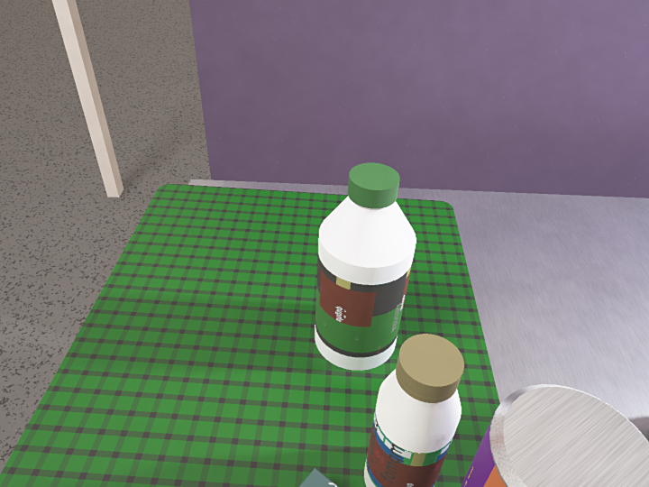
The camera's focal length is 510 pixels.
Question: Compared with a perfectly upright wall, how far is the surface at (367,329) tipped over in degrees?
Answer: 0

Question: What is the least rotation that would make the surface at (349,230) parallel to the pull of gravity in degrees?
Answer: 32

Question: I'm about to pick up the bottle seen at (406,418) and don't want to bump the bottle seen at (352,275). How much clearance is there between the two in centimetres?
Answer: 6

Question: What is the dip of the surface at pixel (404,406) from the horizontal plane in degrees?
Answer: 71

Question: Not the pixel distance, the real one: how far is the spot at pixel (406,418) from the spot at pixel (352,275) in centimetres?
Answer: 10

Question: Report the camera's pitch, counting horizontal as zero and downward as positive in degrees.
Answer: 40

